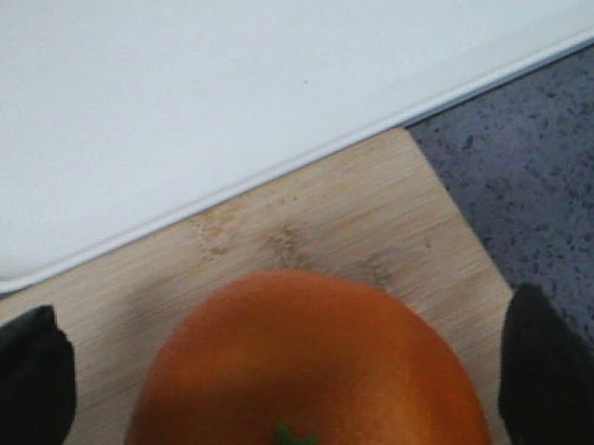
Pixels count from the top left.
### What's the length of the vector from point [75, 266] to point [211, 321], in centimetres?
7.6

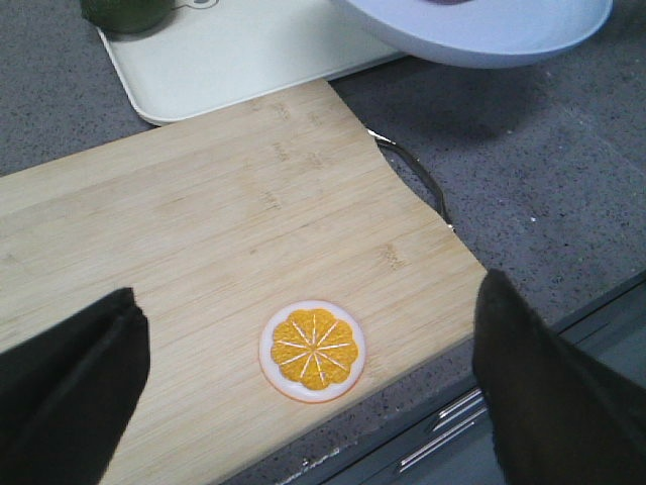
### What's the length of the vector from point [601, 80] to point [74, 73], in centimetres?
46.8

